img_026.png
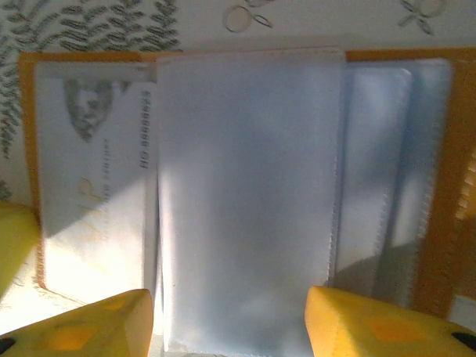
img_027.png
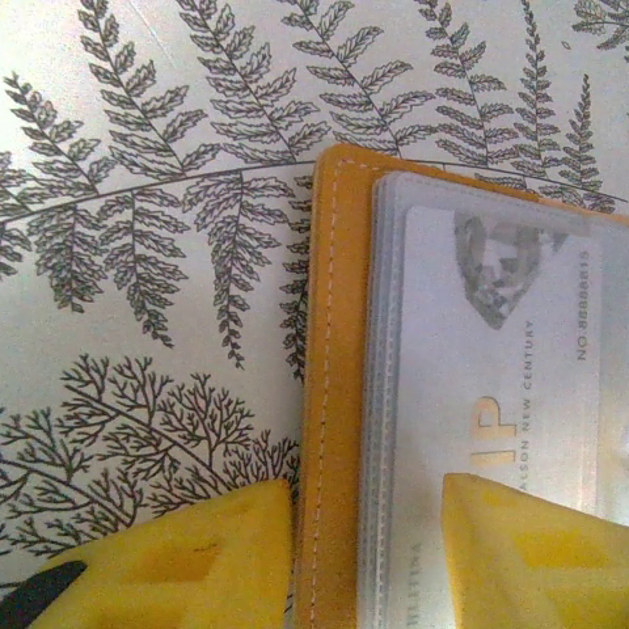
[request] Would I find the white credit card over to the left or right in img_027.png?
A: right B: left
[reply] A
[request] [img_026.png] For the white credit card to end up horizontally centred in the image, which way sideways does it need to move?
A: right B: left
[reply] A
